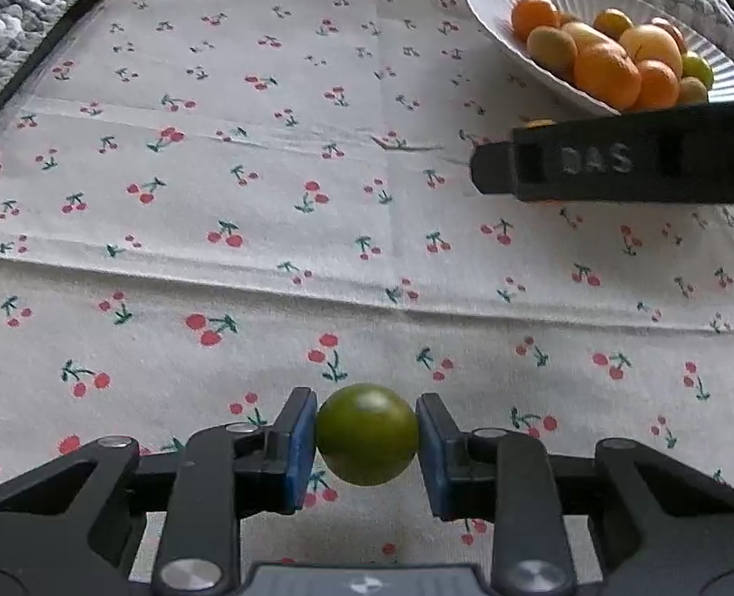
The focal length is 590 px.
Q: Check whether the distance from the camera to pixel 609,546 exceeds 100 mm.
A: no
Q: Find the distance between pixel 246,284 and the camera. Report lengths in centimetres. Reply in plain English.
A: The distance from the camera to pixel 246,284 is 21.1 cm.
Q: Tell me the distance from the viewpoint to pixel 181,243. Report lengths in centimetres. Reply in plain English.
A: Along the camera's viewing axis, pixel 181,243 is 21.9 cm out.
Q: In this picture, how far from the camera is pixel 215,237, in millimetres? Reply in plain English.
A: The estimated depth of pixel 215,237 from the camera is 224 mm.
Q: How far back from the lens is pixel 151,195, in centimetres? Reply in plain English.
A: Pixel 151,195 lies at roughly 23.1 cm from the camera.
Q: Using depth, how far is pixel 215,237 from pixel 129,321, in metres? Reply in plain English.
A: A straight line from pixel 215,237 to pixel 129,321 would be 0.050 m long.
